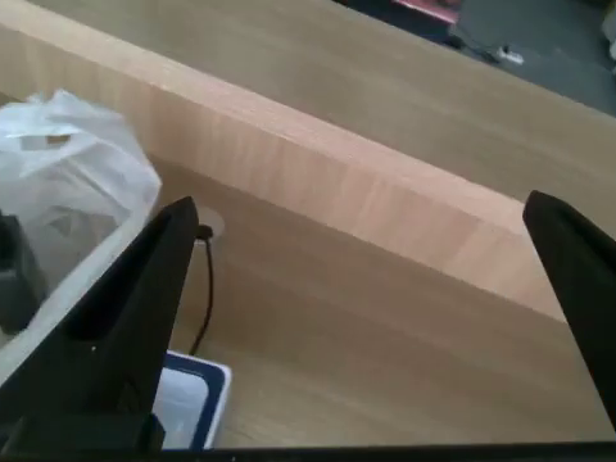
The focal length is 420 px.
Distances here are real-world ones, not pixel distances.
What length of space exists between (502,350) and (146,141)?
0.521 m

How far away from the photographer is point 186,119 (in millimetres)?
515

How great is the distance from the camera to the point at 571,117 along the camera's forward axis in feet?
1.083

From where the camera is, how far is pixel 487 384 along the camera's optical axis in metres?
0.458

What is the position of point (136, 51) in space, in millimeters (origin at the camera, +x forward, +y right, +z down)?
(275, -111, -117)

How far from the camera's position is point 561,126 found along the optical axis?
319mm

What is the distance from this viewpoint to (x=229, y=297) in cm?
46.7

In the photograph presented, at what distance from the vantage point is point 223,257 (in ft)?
1.627

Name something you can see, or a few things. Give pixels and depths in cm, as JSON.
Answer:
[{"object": "bag", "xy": [58, 153], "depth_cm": 40.0}]

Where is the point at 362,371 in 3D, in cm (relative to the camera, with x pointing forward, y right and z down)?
(44.3, 5.9, 14.9)

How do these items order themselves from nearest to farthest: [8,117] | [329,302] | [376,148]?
[376,148] → [8,117] → [329,302]

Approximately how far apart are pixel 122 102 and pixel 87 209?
153 millimetres

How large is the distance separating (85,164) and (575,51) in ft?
10.899

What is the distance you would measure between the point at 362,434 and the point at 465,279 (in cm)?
24.0

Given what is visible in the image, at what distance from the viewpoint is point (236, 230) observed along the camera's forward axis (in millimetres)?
522

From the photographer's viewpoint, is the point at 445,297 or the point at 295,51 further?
the point at 445,297

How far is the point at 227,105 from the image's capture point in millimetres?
279

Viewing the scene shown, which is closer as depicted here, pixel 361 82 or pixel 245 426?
pixel 361 82
